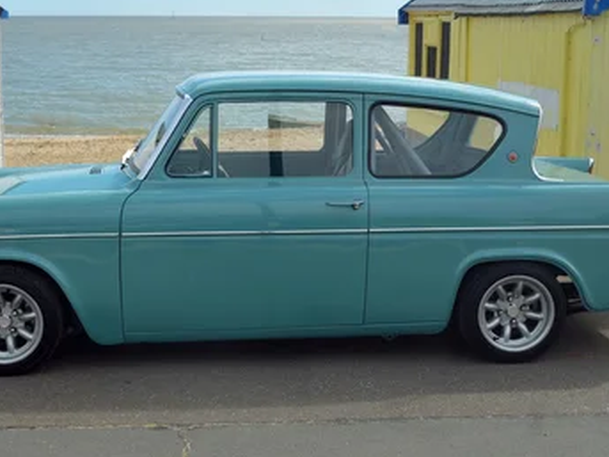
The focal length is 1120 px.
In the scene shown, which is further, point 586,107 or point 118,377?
point 586,107

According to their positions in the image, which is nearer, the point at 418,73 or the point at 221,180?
the point at 221,180

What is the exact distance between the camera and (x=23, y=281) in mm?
6033

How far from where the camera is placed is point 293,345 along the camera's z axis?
685 centimetres

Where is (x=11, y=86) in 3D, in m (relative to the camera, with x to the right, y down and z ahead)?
(-14.37, -6.96, 54.17)

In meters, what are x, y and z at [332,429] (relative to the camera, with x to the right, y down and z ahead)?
(0.14, 0.97, 5.42)

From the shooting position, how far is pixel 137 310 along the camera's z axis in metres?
6.12

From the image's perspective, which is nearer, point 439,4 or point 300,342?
point 300,342

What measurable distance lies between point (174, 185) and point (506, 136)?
192cm

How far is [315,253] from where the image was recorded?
243 inches

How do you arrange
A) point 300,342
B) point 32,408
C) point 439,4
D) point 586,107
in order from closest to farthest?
point 32,408 → point 300,342 → point 586,107 → point 439,4

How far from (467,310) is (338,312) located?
0.74 m

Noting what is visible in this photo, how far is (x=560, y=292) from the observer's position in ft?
21.0

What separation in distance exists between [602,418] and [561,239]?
1153mm

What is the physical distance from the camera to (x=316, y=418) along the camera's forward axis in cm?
557

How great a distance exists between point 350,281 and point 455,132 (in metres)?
1.07

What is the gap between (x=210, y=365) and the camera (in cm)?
642

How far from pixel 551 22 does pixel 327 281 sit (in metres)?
4.56

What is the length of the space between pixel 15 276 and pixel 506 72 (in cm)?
636

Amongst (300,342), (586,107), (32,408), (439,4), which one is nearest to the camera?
(32,408)

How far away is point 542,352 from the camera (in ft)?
21.4

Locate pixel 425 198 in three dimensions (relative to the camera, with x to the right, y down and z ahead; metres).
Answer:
(0.67, -0.17, 6.26)

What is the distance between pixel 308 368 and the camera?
6375 millimetres
